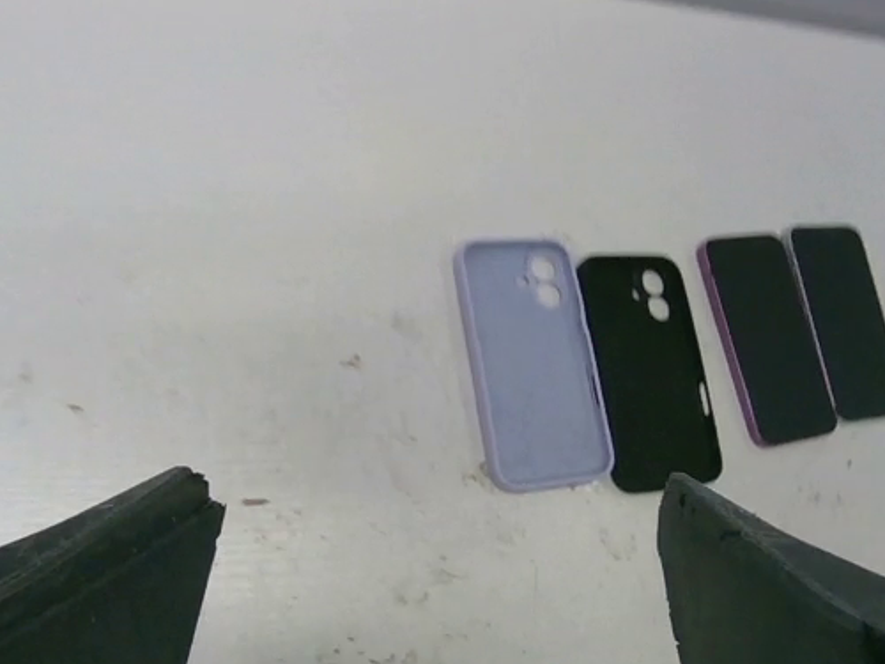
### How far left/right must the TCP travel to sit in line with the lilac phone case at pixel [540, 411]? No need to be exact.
From here, 5 cm to the right.

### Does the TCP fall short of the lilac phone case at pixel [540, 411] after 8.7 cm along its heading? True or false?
True

